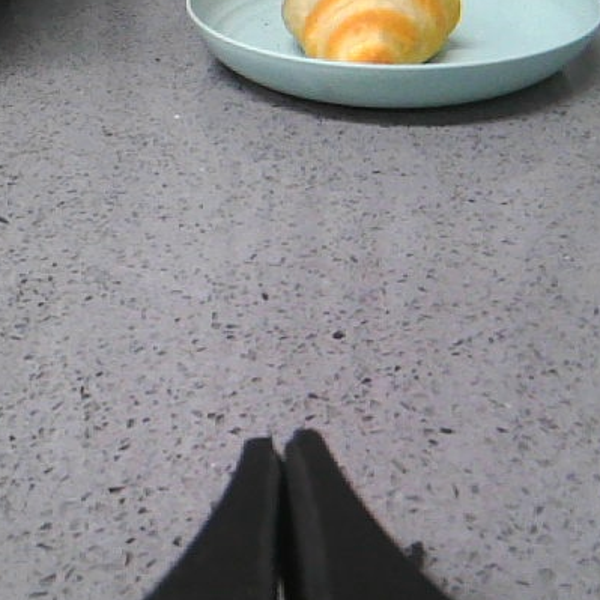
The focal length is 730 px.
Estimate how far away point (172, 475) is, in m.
0.169
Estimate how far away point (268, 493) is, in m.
0.093
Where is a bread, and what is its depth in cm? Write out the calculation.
Pixel: (372, 2)
Edges: (283, 4), (460, 4)
Apparent size = 460 − 283 = 177 px
True size ≈ 8.5 cm
Depth = focal length × true size / apparent size = 730 × 8.5 / 177 = 35.1 cm
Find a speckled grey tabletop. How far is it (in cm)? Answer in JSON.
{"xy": [26, 321], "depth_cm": 21.3}
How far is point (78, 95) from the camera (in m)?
0.342
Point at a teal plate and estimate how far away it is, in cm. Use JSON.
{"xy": [521, 27], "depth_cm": 38.7}
